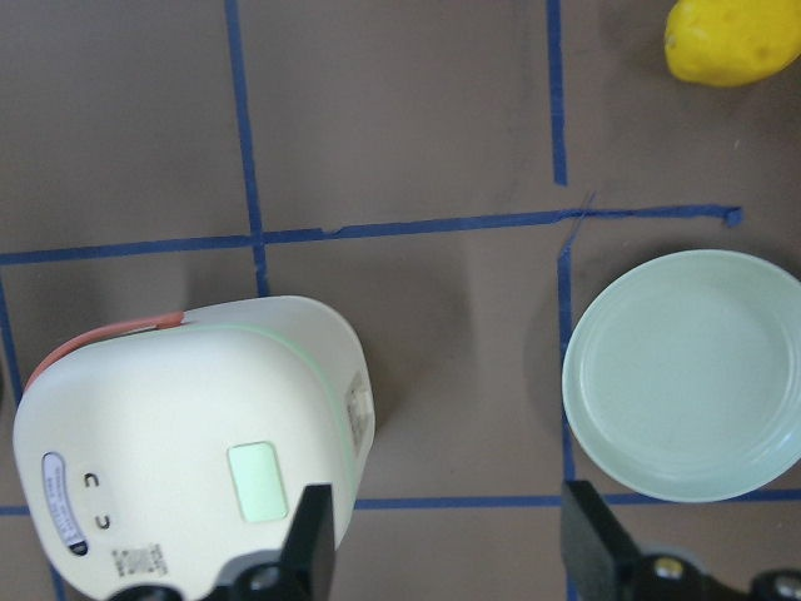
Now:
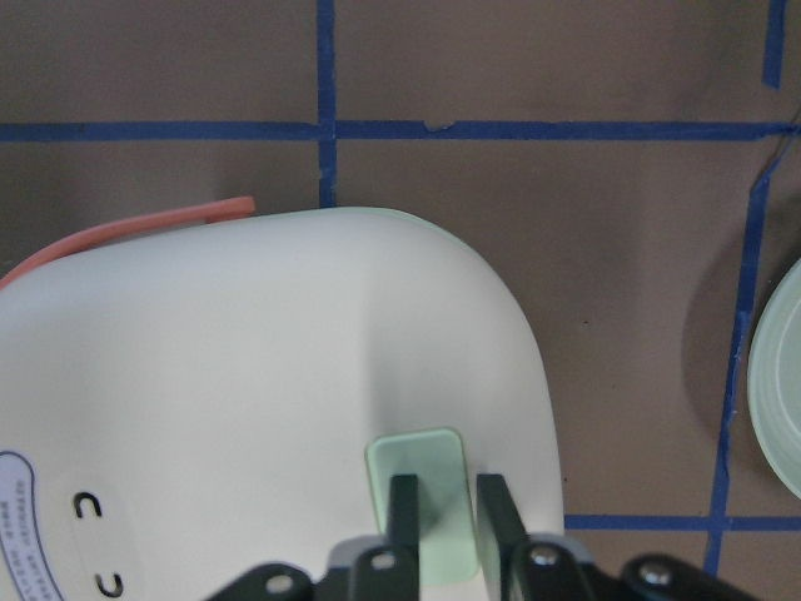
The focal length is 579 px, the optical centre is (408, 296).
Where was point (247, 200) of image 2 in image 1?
[180, 314]
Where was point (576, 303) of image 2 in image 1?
[442, 345]
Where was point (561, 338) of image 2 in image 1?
[435, 370]
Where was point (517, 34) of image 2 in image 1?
[377, 165]
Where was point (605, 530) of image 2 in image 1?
[485, 508]
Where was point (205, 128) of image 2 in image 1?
[178, 244]
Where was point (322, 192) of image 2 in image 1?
[258, 280]
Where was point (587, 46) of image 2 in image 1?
[427, 169]
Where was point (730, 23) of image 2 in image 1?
[525, 143]
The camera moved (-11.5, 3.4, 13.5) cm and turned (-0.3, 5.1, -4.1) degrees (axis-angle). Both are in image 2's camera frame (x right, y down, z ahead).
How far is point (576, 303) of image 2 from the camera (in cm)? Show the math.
Same point in image 1: (442, 345)
Lens distortion: small
Without the rotation = (442, 345) rotated by (0.3, -5.1, 4.1) degrees = (387, 342)
Parallax in x = 387 - 576 = -189 px
Pixels from centre = 387 - 408 = -21 px
Depth = (focal length · move right - pixels from centre · move ahead) / parallax = (579 · (-11.5) - (-21) · 13.5) / (-189) = (-6658.5 - (-283.5)) / (-189) = -6375 / (-189) = 33.7 cm
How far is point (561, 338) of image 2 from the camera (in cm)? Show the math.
Same point in image 1: (435, 370)
Lens distortion: small
Without the rotation = (435, 370) rotated by (0.3, -5.1, 4.1) degrees = (378, 367)
Parallax in x = 378 - 561 = -183 px
Pixels from centre = 378 - 408 = -30 px
Depth = (focal length · move right - pixels from centre · move ahead) / parallax = (579 · (-11.5) - (-30) · 13.5) / (-183) = (-6658.5 - (-405)) / (-183) = -6253.5 / (-183) = 34.2 cm
